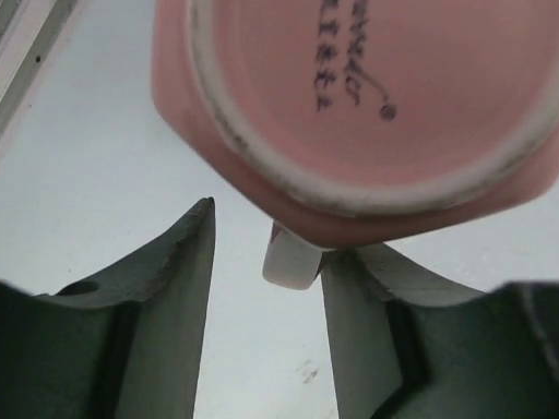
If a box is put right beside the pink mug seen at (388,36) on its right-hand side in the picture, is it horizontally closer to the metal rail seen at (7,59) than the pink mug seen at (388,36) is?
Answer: No.
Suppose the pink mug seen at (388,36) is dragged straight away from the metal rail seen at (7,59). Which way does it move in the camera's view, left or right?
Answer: Right.
